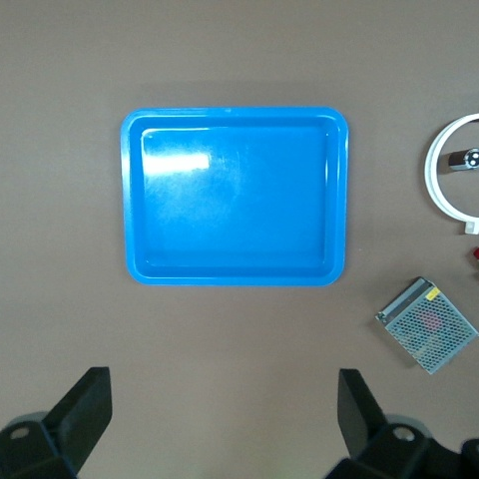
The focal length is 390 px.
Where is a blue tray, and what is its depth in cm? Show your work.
Pixel: (236, 192)
Edges: (124, 196), (345, 196)
Size in pixels = 345 - 124 = 221 px
Physical size ≈ 33.2 cm
Depth = focal length · physical size / size in pixels = 390 · 33.2 / 221 = 58.6 cm
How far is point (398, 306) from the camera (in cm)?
60.3
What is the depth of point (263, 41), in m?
0.570
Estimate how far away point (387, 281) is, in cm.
61.9
